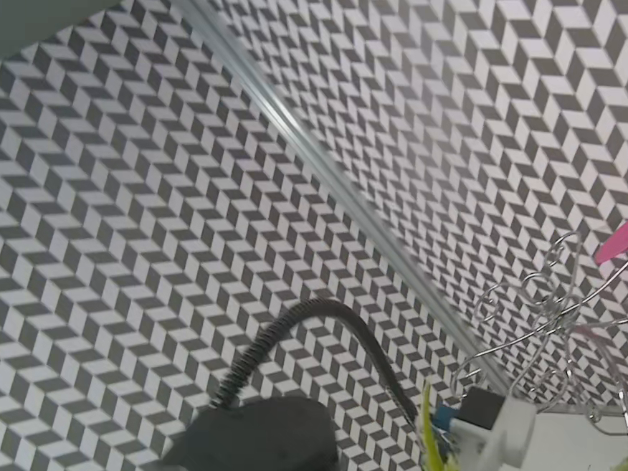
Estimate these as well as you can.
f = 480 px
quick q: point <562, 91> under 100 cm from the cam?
Yes

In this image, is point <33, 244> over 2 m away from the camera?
No

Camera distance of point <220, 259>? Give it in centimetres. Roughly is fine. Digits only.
85

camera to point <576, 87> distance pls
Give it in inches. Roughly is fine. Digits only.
18

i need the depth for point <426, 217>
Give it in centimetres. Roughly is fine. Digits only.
78

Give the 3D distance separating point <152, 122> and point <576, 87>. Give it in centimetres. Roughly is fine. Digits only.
63

